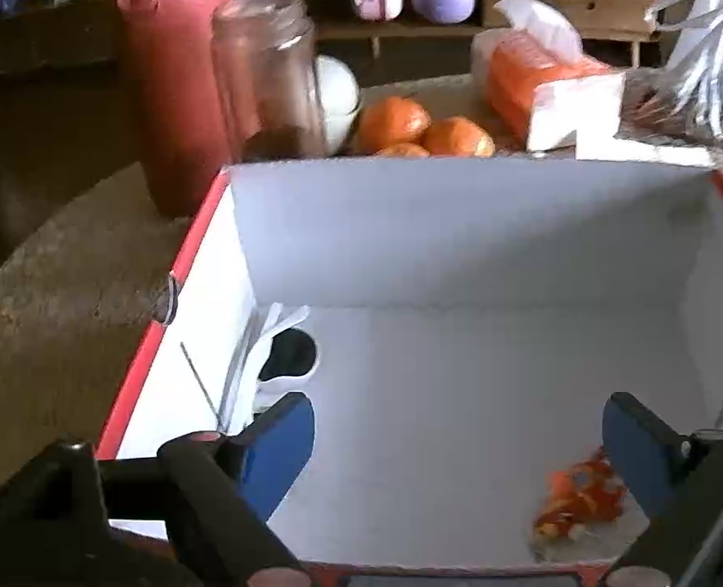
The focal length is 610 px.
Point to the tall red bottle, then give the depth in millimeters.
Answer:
(176, 55), 373 millimeters

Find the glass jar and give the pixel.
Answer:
[270,75]

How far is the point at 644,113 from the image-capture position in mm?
516

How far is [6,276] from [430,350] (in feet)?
1.161

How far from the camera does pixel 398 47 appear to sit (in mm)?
1738

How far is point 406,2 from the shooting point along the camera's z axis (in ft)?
5.225

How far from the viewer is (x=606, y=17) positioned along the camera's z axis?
4.742ft

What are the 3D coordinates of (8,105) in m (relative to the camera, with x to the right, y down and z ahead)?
(-1.321, -0.649, 1.906)

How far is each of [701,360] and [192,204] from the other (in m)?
0.376

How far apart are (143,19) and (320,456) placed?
0.287 meters

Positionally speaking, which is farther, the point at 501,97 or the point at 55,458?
the point at 501,97

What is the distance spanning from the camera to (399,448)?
0.311 m

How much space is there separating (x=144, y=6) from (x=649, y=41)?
5.091 ft

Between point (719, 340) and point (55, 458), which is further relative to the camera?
point (719, 340)

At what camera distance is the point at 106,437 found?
0.682ft

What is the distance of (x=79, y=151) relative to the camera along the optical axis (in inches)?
62.42

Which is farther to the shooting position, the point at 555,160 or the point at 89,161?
the point at 89,161

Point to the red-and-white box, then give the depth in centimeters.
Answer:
(467, 243), 34.2 centimeters

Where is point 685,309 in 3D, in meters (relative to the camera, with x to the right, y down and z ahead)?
(0.197, 0.012, 0.339)

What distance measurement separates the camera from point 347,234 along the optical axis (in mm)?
347
